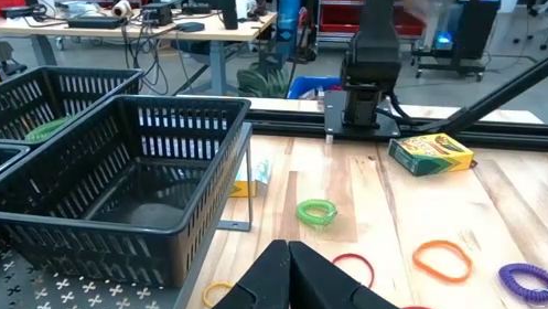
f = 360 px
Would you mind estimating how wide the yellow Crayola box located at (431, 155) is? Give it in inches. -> about 4.2 in
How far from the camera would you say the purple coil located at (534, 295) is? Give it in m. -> about 0.344 m
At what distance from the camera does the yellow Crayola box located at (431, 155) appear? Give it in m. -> about 0.529 m
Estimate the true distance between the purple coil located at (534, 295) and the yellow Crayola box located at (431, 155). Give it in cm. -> about 24.4 cm
